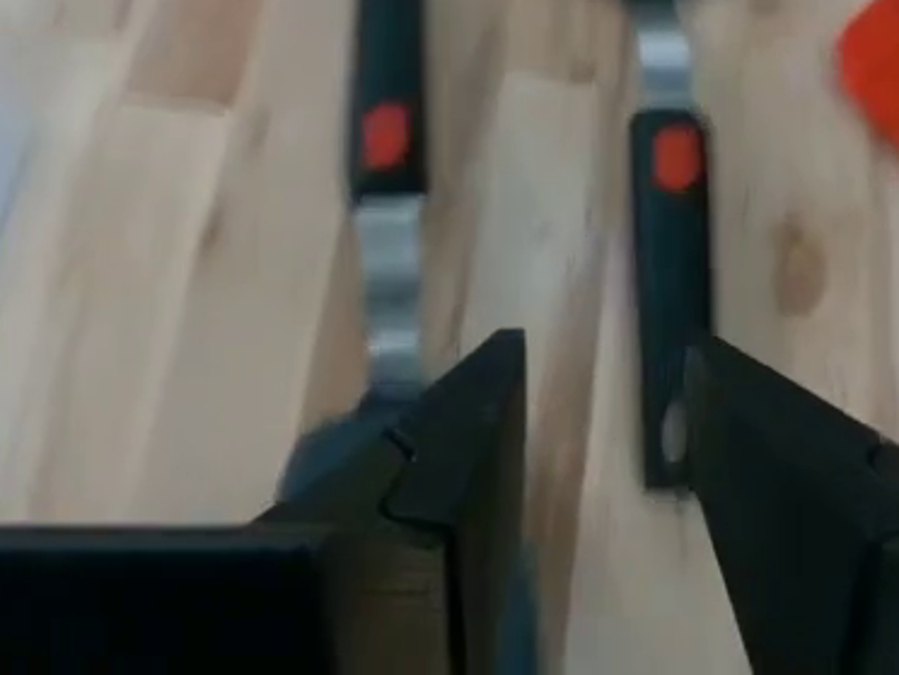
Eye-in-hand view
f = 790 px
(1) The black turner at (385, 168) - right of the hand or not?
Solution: no
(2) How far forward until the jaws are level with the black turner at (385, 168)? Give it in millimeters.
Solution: about 132 mm
